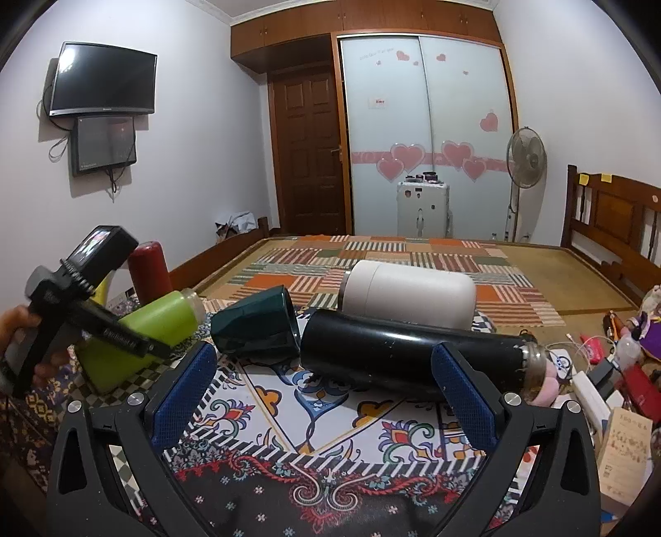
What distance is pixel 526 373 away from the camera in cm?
12.9

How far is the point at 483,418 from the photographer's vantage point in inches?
2.40

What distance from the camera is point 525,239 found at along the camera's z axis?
1.586 metres

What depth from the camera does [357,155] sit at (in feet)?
6.328

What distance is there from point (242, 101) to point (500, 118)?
2393mm

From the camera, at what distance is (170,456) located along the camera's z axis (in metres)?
0.136

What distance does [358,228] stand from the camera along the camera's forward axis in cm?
216.3

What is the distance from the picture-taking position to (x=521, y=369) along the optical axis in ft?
0.432

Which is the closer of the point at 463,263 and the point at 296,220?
the point at 463,263

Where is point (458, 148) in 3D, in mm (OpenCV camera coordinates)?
(1086, -1003, 1665)

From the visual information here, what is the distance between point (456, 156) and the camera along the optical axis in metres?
1.698

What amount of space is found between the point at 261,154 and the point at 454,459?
116.30 inches

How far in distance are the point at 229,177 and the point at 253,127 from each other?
77.2 cm

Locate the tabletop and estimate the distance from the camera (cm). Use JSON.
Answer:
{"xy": [331, 413], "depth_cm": 18.7}

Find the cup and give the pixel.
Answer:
(145, 331)

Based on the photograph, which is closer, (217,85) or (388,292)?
(388,292)

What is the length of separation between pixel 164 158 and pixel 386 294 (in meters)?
1.677

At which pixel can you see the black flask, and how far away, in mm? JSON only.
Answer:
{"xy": [413, 355], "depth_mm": 170}

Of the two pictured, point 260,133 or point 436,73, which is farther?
point 260,133

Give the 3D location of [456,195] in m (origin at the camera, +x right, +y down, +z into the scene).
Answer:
(1.090, -0.644, 1.819)
